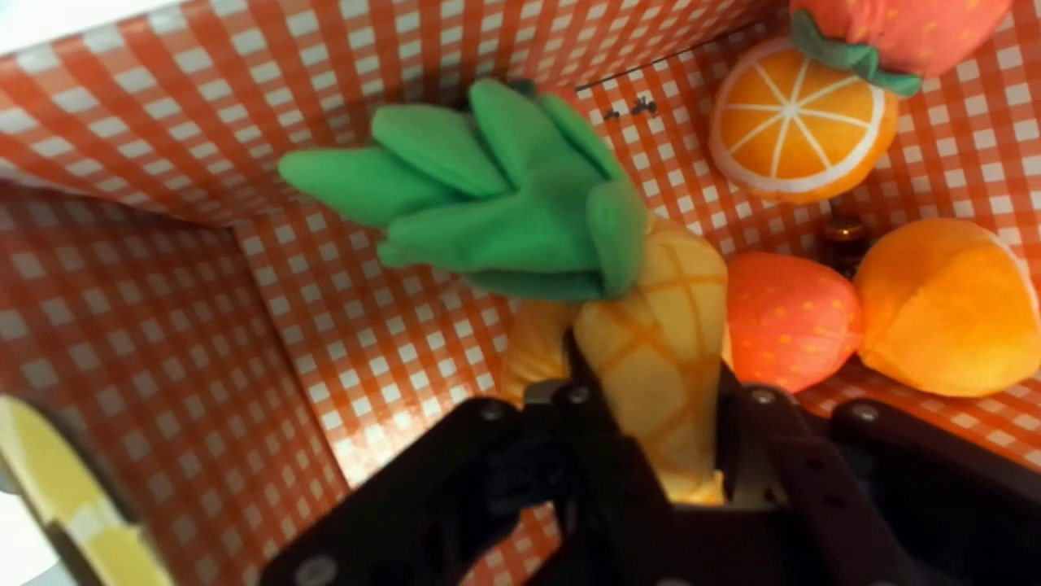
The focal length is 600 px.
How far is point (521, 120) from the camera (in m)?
0.143
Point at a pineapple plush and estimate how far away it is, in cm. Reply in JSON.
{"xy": [671, 338], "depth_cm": 13.5}
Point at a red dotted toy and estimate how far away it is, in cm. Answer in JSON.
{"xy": [793, 321], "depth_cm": 18.7}
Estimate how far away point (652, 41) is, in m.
0.198
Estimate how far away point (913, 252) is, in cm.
18.2
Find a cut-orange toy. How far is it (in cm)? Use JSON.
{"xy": [793, 122], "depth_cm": 18.6}
